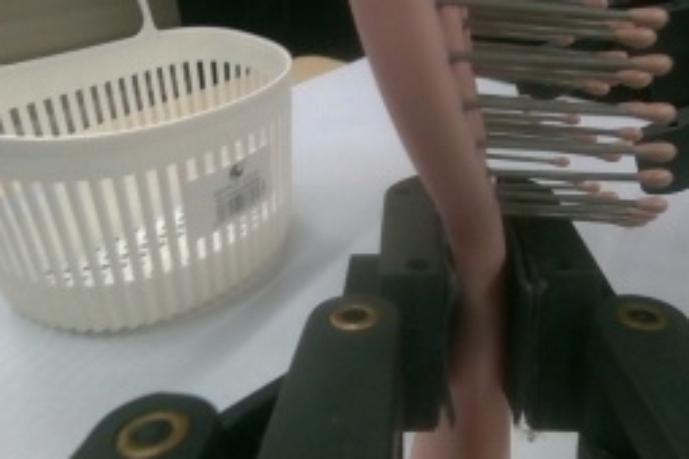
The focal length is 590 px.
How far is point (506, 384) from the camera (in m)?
0.09
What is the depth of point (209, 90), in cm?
35.1
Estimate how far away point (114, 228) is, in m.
0.23
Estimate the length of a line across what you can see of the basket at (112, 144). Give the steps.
Actual size ≈ 16.3 cm
Edges: (16, 306), (172, 31)
Apparent size = √((172 − 16)² + (306 − 31)²) = 316 px
